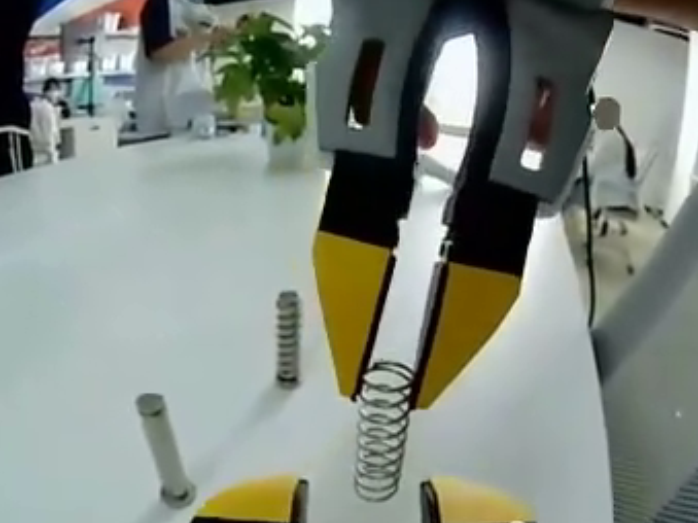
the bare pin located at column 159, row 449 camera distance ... 5.9 inches
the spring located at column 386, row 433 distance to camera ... 4.9 inches
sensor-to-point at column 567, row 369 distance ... 10.7 inches
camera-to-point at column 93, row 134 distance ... 101.5 inches
